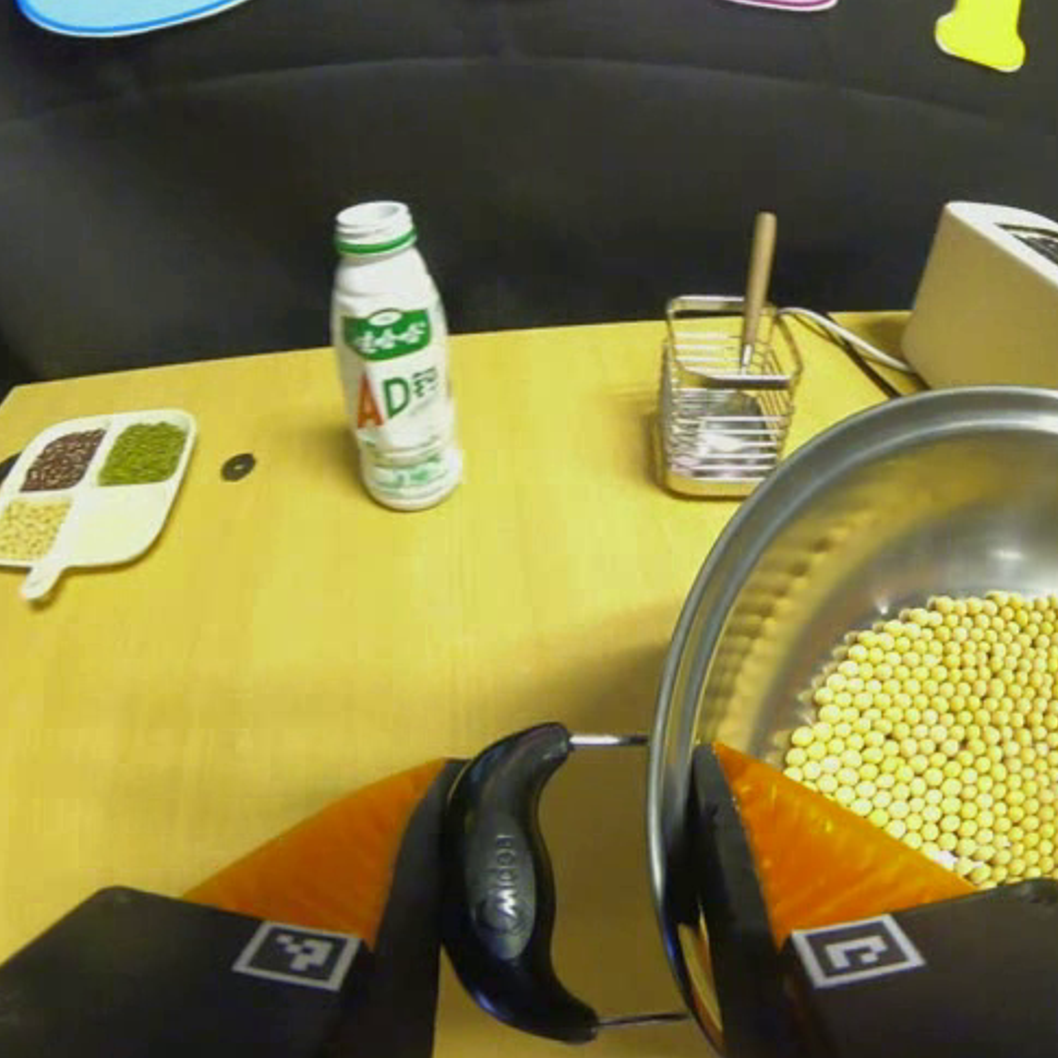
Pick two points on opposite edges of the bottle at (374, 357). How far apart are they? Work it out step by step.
Real size: about 6.1 cm
Opposite edges: (336, 362), (445, 350)
Apparent size = sqrt((445 - 336)^2 + (362 - 350)^2) = 110 px
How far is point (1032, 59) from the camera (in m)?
0.580
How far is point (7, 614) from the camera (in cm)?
34.0
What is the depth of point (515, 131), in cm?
58.3
